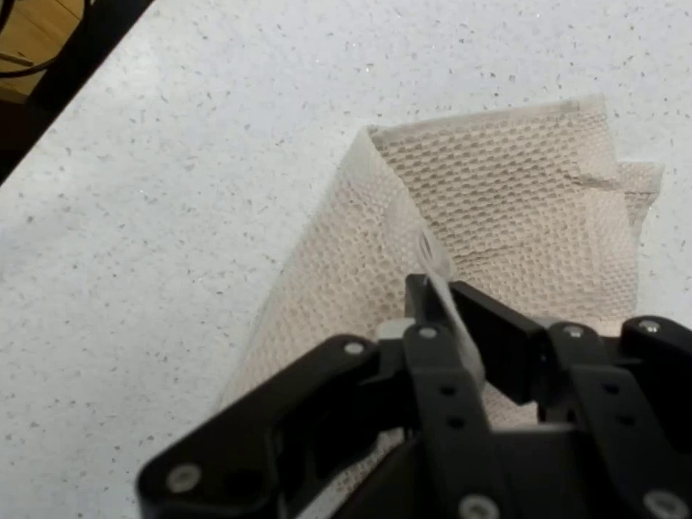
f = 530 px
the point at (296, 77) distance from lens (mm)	240
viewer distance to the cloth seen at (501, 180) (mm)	247
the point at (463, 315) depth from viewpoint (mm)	155
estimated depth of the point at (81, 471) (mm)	254
